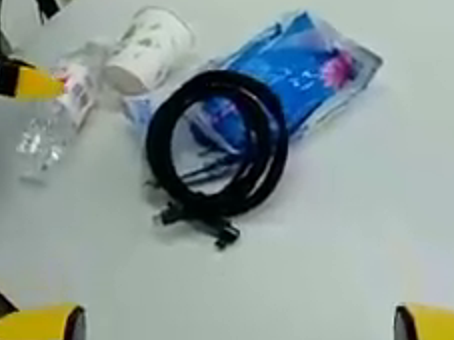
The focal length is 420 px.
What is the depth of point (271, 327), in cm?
23.3
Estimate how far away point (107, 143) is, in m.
0.391
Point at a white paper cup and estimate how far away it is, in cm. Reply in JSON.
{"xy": [157, 39], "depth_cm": 40.2}
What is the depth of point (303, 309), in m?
0.237
